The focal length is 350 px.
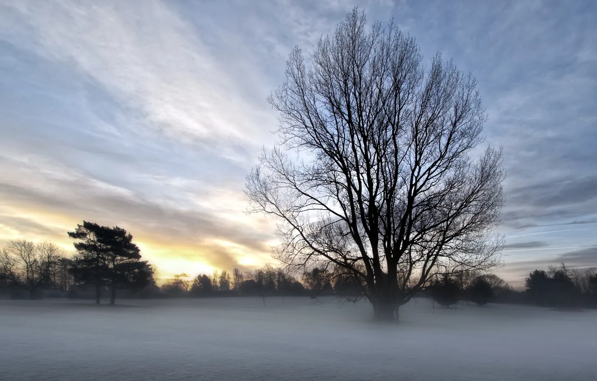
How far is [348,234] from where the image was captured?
18.1 metres

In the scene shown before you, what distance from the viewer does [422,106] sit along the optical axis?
17.4 metres

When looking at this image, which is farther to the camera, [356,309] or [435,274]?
[356,309]

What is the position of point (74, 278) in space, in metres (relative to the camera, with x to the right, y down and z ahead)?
(-27.96, 10.94, 43.84)

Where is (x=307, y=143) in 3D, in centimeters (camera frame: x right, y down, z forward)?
(46, -239, 1777)

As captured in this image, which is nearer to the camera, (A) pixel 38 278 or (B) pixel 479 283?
(B) pixel 479 283

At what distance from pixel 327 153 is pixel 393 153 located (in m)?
3.25

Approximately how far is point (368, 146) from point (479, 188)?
6.30 meters

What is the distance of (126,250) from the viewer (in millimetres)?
46031

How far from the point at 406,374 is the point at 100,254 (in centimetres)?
4642

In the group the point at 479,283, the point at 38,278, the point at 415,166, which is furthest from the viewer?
the point at 38,278

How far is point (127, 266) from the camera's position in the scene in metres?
45.1

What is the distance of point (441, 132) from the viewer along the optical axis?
57.3 feet

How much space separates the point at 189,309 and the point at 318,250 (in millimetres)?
35962

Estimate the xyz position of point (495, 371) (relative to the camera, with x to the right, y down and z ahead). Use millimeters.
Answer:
(4566, 4201, 8156)

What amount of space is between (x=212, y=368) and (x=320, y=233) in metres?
11.2

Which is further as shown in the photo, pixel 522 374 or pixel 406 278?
pixel 406 278

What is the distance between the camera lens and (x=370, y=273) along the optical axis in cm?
1772

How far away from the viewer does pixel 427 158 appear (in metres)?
17.4

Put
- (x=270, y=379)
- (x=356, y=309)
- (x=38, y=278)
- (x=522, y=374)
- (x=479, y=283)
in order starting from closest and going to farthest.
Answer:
1. (x=270, y=379)
2. (x=522, y=374)
3. (x=356, y=309)
4. (x=479, y=283)
5. (x=38, y=278)

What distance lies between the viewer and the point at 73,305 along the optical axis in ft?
153

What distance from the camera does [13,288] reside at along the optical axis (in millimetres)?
66812

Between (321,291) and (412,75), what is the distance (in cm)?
1218
